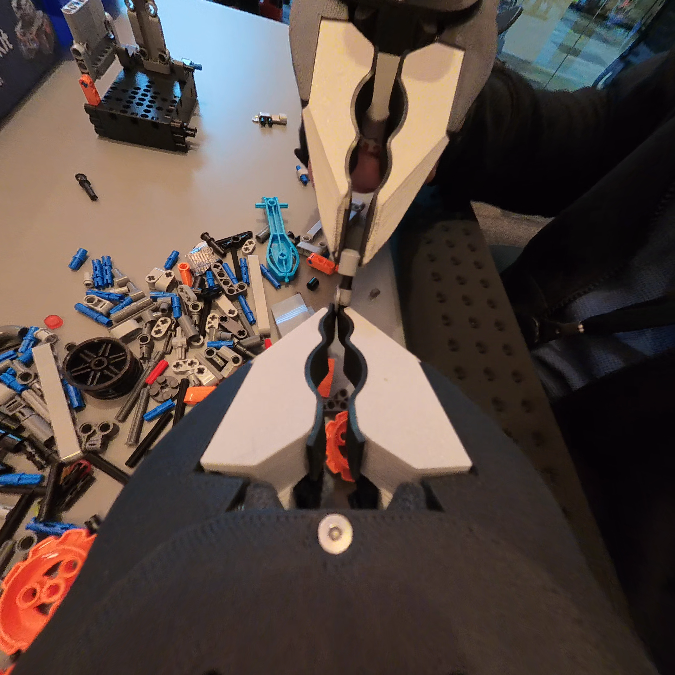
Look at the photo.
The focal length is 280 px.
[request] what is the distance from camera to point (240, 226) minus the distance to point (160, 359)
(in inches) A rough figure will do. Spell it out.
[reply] Three inches
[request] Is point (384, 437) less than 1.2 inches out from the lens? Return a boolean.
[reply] False
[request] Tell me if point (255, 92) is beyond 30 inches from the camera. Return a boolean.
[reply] False
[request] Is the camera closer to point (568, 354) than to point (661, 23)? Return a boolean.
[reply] True
